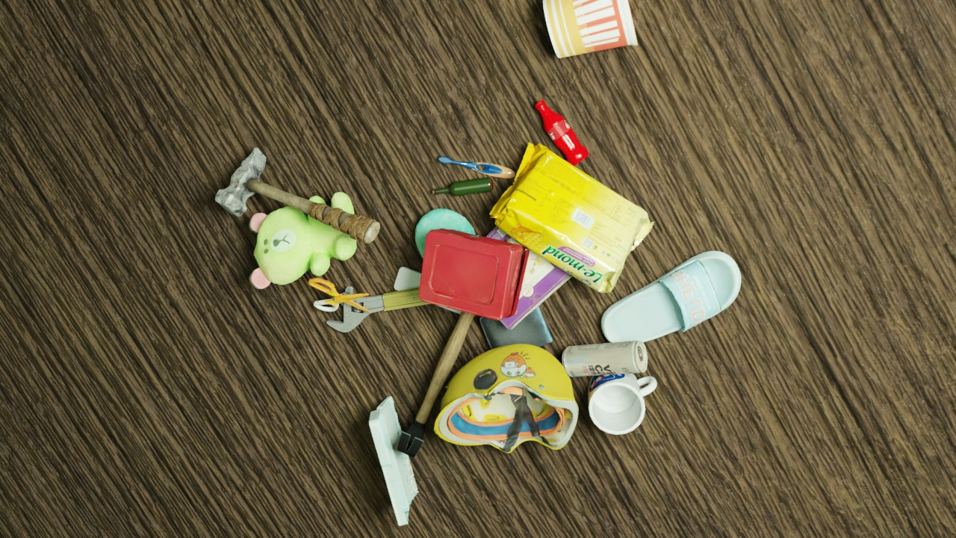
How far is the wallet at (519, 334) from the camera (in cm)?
120.9
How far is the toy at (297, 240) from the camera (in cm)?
119.6
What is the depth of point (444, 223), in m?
1.18
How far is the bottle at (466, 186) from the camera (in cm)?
117.7
